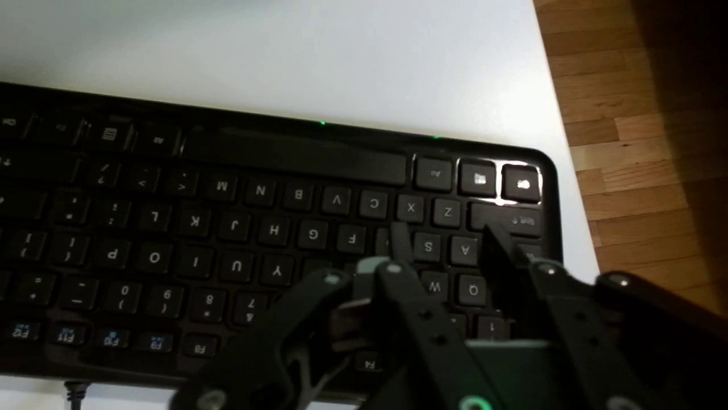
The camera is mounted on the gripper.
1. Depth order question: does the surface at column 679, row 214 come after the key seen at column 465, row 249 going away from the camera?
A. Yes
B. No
A
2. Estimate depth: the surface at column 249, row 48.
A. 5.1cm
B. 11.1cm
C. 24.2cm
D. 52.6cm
C
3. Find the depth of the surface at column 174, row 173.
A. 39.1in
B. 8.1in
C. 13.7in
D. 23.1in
B
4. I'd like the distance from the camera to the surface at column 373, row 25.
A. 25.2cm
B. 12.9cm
A
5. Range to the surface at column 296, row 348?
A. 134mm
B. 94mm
B
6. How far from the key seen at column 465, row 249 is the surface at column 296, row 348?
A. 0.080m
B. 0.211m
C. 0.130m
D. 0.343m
C
